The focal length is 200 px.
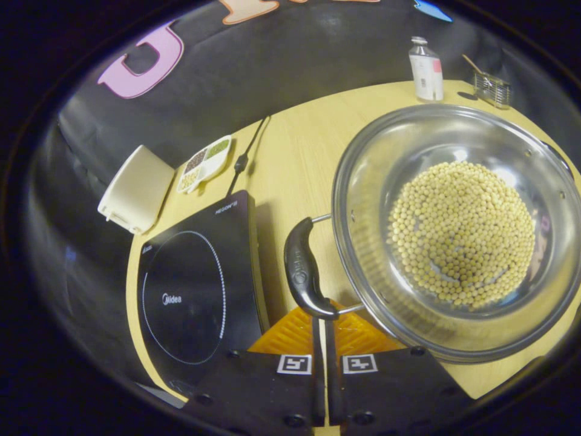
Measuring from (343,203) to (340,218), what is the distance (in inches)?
0.56

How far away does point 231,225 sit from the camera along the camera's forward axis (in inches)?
7.78

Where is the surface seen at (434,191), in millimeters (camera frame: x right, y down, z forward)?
(151, -34, 162)

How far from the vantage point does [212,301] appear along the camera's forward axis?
162mm

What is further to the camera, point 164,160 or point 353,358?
point 164,160

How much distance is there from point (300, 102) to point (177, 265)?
1.557 ft

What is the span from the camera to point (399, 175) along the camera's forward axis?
18.0 centimetres

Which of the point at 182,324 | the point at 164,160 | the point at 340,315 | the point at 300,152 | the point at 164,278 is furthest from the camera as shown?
the point at 164,160

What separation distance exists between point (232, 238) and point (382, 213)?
15.1cm

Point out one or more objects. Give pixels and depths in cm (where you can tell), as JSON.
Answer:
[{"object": "induction cooktop", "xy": [197, 284], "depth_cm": 17.9}, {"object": "wooden bench", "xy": [294, 157], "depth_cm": 30.5}, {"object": "stick", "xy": [472, 64]}, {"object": "small clear bottle", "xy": [426, 72]}]

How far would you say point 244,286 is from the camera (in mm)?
158

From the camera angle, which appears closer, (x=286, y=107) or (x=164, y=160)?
(x=286, y=107)

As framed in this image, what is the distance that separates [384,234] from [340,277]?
0.065 meters

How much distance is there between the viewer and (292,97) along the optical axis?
396 millimetres

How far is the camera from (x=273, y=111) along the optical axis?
1.404ft

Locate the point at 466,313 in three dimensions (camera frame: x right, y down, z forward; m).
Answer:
(0.150, 0.097, 0.096)

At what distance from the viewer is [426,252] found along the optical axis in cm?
14.5

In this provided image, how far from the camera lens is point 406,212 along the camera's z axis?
16.9cm
